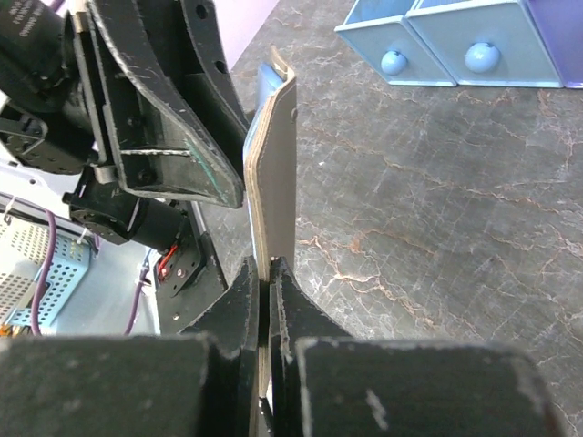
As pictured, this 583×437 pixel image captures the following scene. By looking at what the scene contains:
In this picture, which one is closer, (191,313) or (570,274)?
(570,274)

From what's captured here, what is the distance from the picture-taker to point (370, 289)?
28.7cm

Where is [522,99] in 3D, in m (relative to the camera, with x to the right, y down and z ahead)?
(0.150, -0.077, 0.262)

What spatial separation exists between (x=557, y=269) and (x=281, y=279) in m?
0.170

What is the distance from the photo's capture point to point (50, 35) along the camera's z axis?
9.35 inches

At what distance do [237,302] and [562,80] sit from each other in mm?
246

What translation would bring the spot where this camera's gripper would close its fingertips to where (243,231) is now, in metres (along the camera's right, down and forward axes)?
(-0.044, -0.003, 0.288)

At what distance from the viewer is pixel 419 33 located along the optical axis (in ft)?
0.872

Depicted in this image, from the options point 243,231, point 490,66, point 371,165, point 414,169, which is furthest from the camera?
point 243,231

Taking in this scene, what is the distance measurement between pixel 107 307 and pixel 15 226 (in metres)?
0.296

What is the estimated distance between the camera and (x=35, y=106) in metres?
0.262

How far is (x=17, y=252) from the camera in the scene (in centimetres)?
71.5

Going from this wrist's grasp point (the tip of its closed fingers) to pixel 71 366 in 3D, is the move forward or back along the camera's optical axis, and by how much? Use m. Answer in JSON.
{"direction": "back", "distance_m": 0.117}

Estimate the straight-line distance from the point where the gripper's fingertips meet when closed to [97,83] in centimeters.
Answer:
14.1

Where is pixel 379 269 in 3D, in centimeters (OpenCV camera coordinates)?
(6.3, 3.7, 28.8)

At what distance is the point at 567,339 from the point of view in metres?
0.196

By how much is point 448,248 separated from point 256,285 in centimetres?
18.2

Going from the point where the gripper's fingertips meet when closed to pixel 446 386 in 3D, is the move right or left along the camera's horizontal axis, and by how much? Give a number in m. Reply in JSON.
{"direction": "right", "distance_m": 0.022}

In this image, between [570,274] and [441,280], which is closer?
[570,274]

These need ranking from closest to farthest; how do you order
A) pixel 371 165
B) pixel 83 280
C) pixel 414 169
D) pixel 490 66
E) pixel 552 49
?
pixel 552 49 → pixel 490 66 → pixel 414 169 → pixel 371 165 → pixel 83 280

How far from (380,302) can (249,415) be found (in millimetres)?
230

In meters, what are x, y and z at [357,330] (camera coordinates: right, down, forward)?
(0.046, 0.080, 0.280)

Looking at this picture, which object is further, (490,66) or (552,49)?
(490,66)

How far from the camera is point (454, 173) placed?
27.7cm

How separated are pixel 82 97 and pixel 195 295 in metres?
0.258

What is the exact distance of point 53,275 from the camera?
0.753m

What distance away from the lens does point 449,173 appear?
280mm
